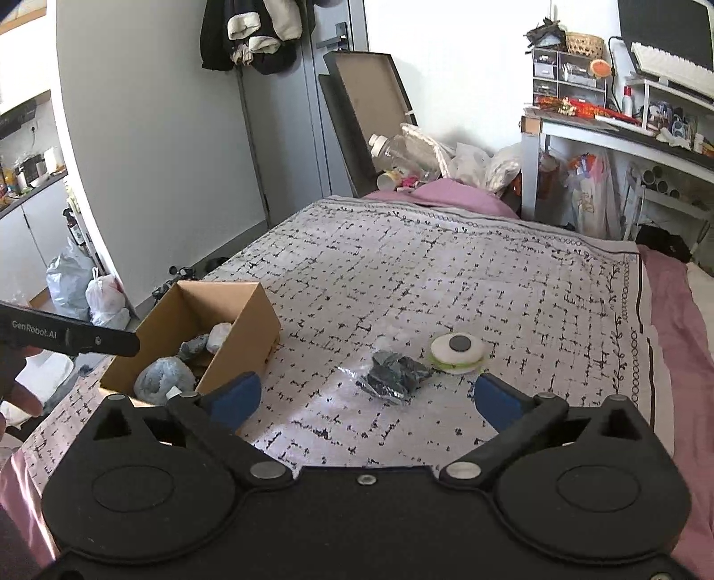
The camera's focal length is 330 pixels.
(1) i need the depth for the spot at (228,403)
[millimetres] Use a full sentence.
Solution: The camera's distance to the spot at (228,403) comes out to 98 millimeters.
(2) From the camera, how far is the blue-grey fluffy ball located at (163,385)? [millimetres] Use a full sentence.
Solution: The distance between the lens and the blue-grey fluffy ball located at (163,385) is 315 millimeters.
(3) How far is the bed cover located at (424,267) to the cluttered desk located at (624,130)? [millimetres] Use a full sentence.
Solution: distance from the bed cover located at (424,267) to the cluttered desk located at (624,130) is roughly 591 millimeters
(4) As seen in the photo, which lies farther from the camera: the bed cover located at (424,267) or the open cardboard box located at (250,312)? Use a full sentence.
Solution: Looking at the bed cover located at (424,267) and the open cardboard box located at (250,312), the one further back is the bed cover.
(5) Given the spot at (232,247) and the cluttered desk located at (624,130), return the one farther from the camera. Use a full sentence.
Solution: Of the spot at (232,247) and the cluttered desk located at (624,130), the camera is farther from the spot at (232,247).
